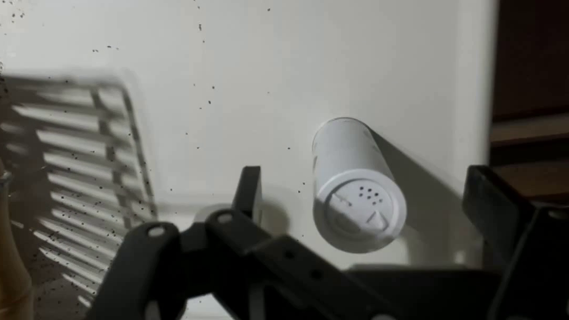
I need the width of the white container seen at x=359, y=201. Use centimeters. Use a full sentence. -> Side to side, the width of the white container seen at x=359, y=201 is about 3.6 cm.
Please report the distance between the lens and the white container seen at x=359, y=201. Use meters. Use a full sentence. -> The white container seen at x=359, y=201 sits 0.172 m from the camera.
